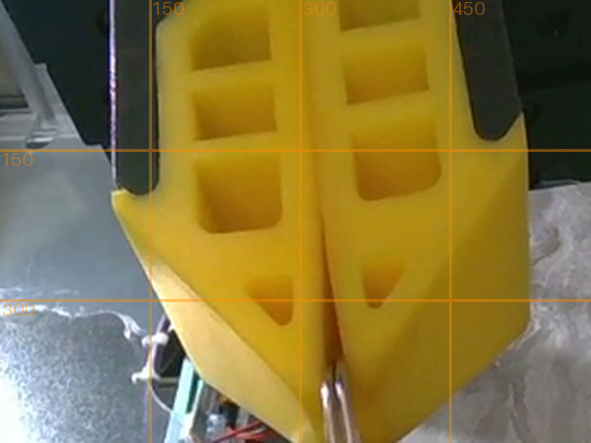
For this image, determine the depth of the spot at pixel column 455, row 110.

Around 95 mm.

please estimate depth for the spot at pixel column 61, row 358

The camera is 528 mm from the spot at pixel column 61, row 358.

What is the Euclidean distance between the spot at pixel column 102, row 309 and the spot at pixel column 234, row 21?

They're about 471 mm apart.

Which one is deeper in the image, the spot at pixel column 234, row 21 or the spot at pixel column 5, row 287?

the spot at pixel column 5, row 287

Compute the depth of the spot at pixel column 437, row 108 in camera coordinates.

The camera is 96 mm from the spot at pixel column 437, row 108.

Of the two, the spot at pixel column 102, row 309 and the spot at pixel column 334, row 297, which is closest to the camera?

The spot at pixel column 334, row 297 is nearer the lens.

